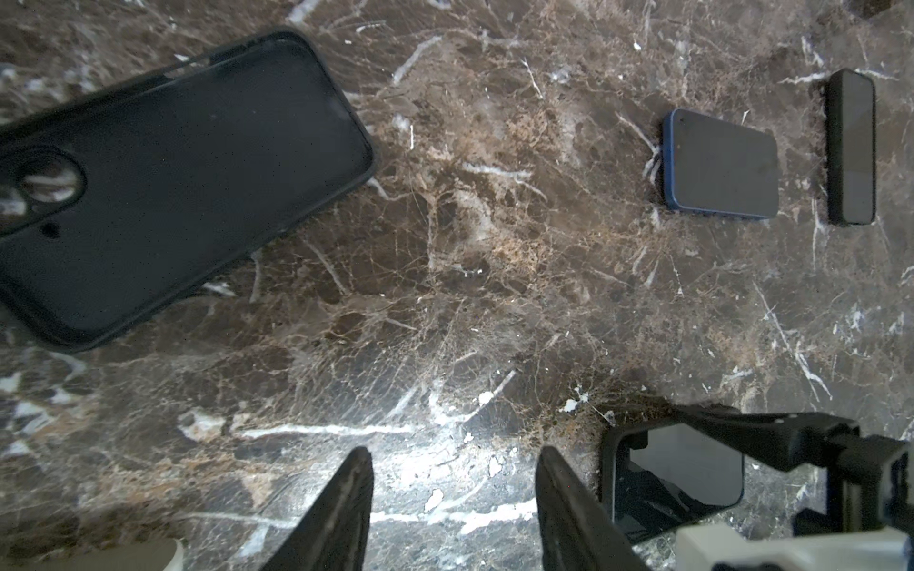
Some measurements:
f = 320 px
Which way should the black phone case at <163, 188> slide to reach the nearer side edge of the photo, left or right?
A) right B) left
=> B
Of left or right, which half of the picture contains the dark-screened phone at <693, 470>?
A) left B) right
=> B
